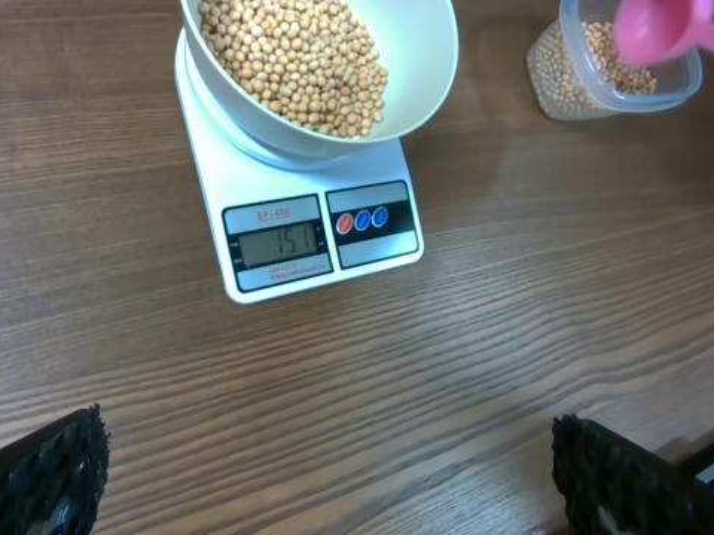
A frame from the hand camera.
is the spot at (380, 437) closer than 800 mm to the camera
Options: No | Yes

Yes

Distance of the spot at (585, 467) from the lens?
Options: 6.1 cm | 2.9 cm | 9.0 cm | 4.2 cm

9.0 cm

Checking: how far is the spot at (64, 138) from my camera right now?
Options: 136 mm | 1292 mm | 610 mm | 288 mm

288 mm

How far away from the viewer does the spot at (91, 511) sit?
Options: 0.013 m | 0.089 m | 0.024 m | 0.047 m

0.089 m

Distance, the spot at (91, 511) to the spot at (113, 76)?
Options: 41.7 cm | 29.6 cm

29.6 cm

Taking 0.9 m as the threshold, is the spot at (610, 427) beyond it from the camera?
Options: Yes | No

No

